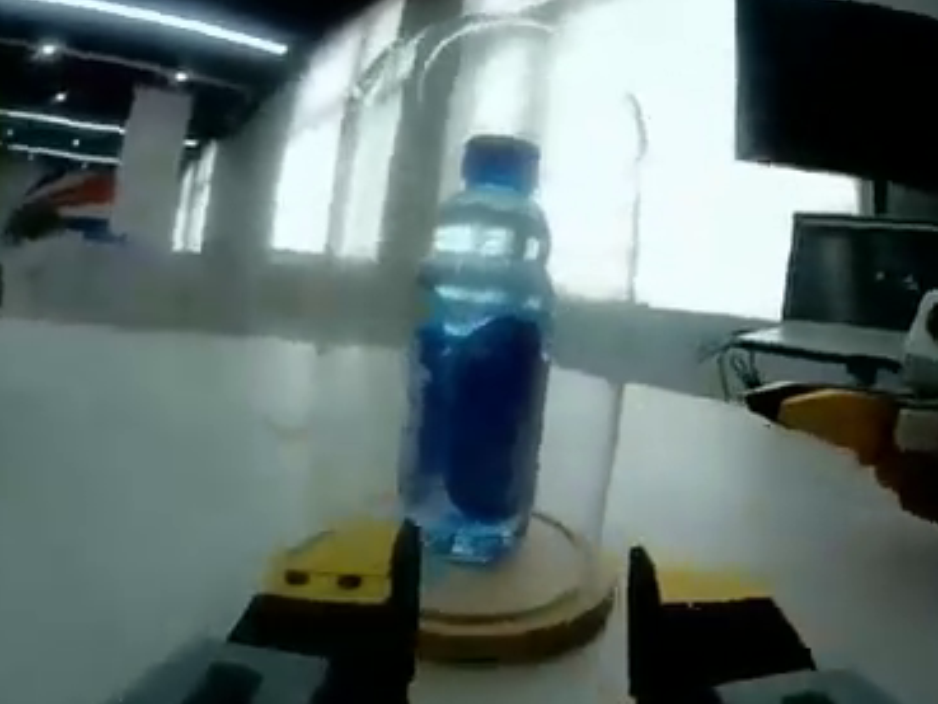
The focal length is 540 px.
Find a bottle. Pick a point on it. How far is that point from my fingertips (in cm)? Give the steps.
Where the fingertips would meet: at (525, 511), depth ≈ 12.4 cm
Bottle: at (479, 382), depth ≈ 24.2 cm
Forward = object depth − fingertip depth = 24.2 − 12.4 = 11.8 cm
Right of the fingertips ≈ -2.3 cm
Down from the fingertips ≈ -1.5 cm
Total distance = √(forward² + right² + down²) = √(11.8² + (-2.3)² + (-1.5)²) = 12.1 cm
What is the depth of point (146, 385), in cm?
49.2
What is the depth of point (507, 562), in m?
0.25
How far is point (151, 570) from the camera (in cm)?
18.3
